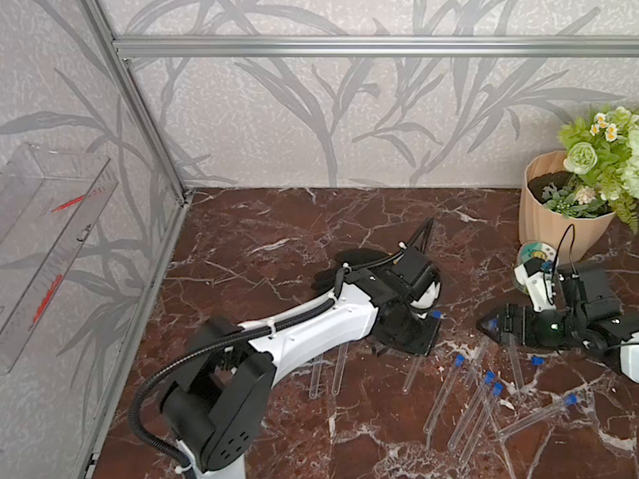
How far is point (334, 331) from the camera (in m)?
0.58
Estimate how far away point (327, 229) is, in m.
1.16
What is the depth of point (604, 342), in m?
0.64
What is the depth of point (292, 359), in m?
0.53
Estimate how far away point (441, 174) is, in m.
1.24
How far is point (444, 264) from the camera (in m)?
1.09
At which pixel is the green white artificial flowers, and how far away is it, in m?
(605, 177), 0.882 m
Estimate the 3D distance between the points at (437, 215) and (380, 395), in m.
0.46
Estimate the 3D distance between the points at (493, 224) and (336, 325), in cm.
67.6
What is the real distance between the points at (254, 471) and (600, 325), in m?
0.60
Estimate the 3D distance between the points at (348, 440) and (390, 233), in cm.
47.1
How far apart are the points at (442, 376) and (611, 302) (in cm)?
35.9
